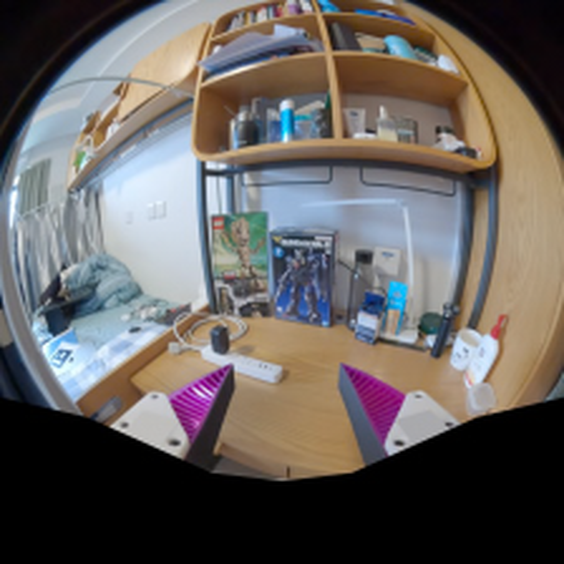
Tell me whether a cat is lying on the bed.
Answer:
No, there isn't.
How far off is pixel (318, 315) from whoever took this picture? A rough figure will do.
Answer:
69 cm
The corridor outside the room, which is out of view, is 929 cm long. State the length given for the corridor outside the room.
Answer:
The corridor outside the room is given as 929 cm long.
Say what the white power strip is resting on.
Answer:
The white power strip is resting on the wooden desk.
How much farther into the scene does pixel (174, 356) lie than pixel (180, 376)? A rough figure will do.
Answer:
8 cm
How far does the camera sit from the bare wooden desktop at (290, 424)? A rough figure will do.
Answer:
37 cm
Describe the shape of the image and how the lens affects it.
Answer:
It is a wide fisheye view with curved distortion and black areas around the edges.
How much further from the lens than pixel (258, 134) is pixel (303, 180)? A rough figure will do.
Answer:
21 cm
